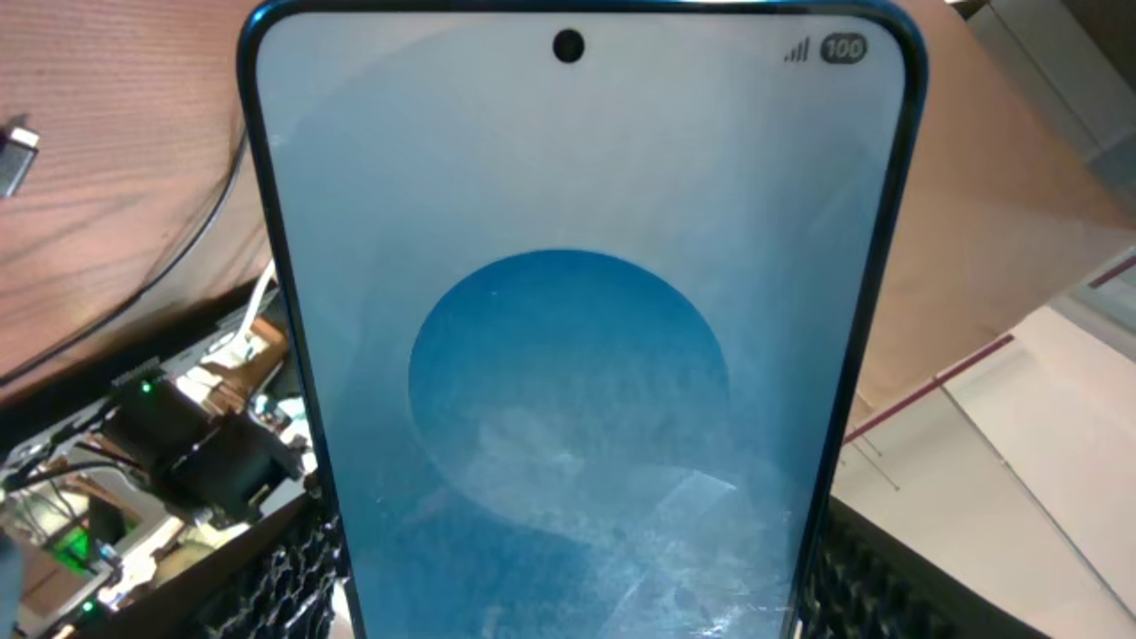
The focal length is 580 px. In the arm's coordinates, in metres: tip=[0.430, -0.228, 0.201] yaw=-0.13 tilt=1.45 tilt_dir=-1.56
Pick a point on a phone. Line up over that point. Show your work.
Phone: at (581, 183)
Where the gripper would land: above the image
Error right in the image ≈ 0.042 m
Error up in the image ≈ 0.012 m (measured parallel to the ground, though from here the point appears below the landing spot)
Image right, in the arm's axes = (cos(yaw), sin(yaw)) = (cos(-0.13), sin(-0.13)) = (0.992, -0.130)
Image up, in the arm's axes = (-sin(yaw), cos(yaw)) = (0.130, 0.992)
Move = error right * image right + error up * image up = 0.042 * (0.992, -0.130) + 0.012 * (0.130, 0.992) = (0.043, 0.006) m
Target = tip + move = (0.430, -0.228) + (0.043, 0.006) = (0.473, -0.222) m
Distance to move = sqrt(0.043^2 + 0.006^2) = 0.043 m
Lined up to begin with (within 0.02 m)? 0.043 >= 0.02, so no
